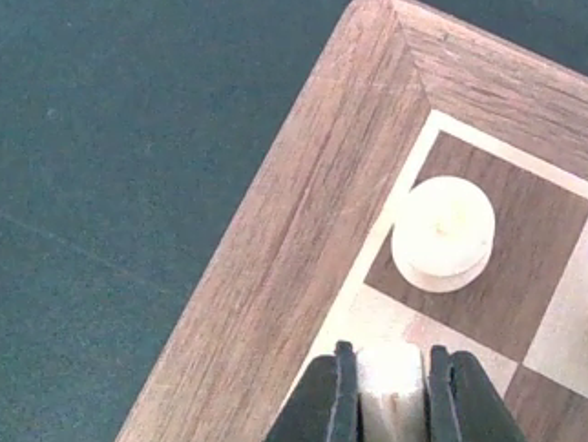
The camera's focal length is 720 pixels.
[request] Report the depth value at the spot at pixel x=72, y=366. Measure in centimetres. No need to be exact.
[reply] 16
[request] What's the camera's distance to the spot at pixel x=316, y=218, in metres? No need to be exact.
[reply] 0.13
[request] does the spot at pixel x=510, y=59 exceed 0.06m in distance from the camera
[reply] Yes.
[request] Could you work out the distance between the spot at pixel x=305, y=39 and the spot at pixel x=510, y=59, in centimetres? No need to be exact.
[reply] 5
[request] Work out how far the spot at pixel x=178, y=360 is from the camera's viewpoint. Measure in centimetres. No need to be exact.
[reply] 13
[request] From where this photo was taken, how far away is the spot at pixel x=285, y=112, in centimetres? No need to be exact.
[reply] 16
